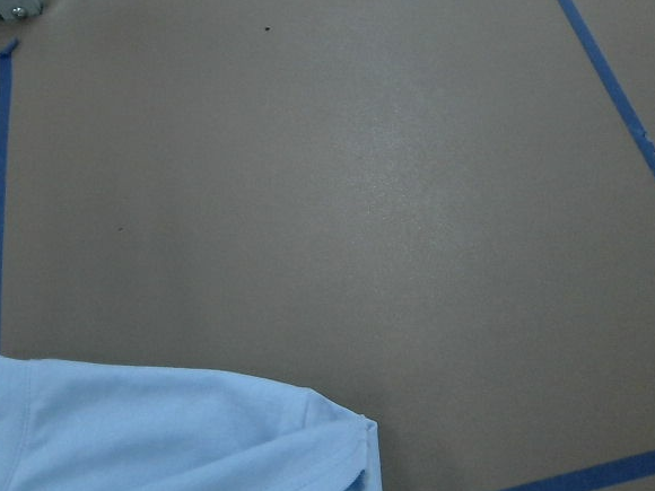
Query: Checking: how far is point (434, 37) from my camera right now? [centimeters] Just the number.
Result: 36.4
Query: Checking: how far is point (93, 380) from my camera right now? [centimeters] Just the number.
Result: 27.5
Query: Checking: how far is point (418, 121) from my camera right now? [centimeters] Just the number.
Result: 33.6
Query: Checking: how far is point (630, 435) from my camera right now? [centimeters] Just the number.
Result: 25.5
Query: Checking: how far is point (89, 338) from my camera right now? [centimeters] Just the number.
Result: 28.6
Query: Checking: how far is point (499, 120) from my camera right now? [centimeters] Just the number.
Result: 33.5
